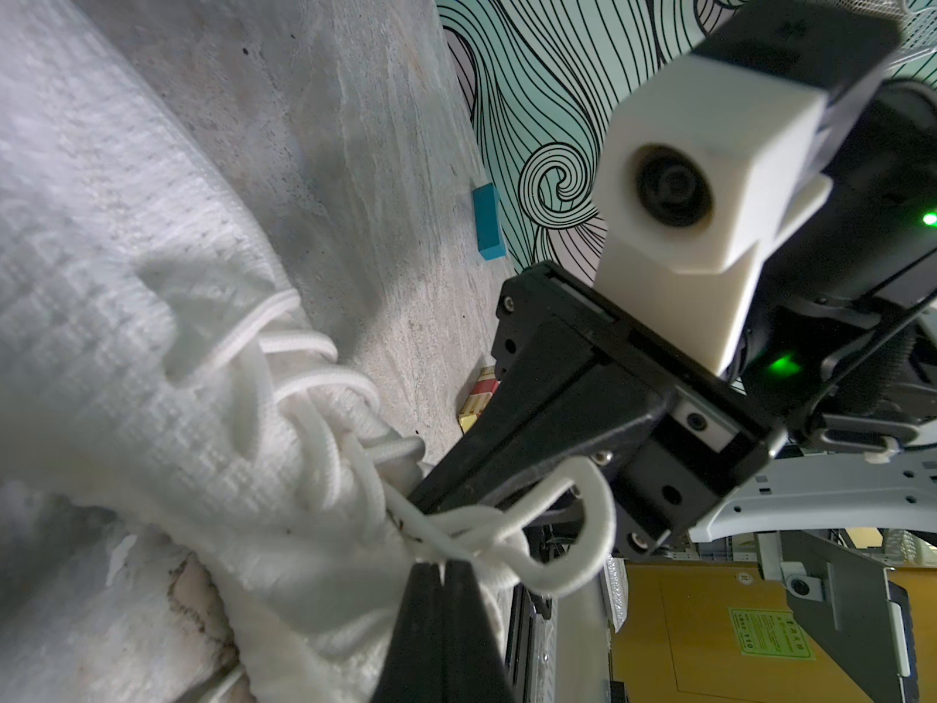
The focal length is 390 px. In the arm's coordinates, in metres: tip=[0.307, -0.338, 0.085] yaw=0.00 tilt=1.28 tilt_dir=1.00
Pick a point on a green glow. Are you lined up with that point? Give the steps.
Green glow: at (782, 367)
Where the gripper would land if lowered vertically: (391, 581)
Offset right in the image ≈ 0.142 m
Offset up in the image ≈ 0.085 m
Image right, in the arm's axes = (cos(yaw), sin(yaw)) = (cos(0.00), sin(0.00)) = (1.000, 0.000)
Image up, in the arm's axes = (-sin(yaw), cos(yaw)) = (0.000, 1.000)
Move = offset right * image right + offset up * image up = 0.142 * (1.000, 0.000) + 0.085 * (0.000, 1.000) = (0.142, 0.085) m
Target = tip + move = (0.307, -0.338) + (0.142, 0.085) = (0.449, -0.253) m
Length of the move = sqrt(0.142^2 + 0.085^2) = 0.165 m
Lined up (within 0.02 m)? 0.165 >= 0.02, so no
